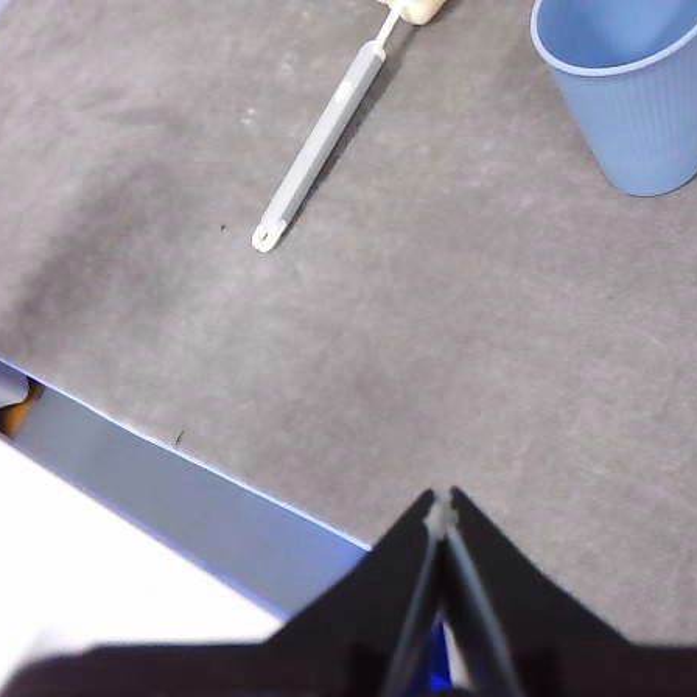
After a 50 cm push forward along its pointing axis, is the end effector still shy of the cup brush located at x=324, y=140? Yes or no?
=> no
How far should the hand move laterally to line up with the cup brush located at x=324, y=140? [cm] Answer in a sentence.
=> The left/right gap between the gripper fingers and the cup brush located at x=324, y=140 measures 8.1 cm left.
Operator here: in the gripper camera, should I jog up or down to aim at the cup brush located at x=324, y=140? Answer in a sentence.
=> In the wrist camera frame, the gripper points at the cup brush located at x=324, y=140 by going up.
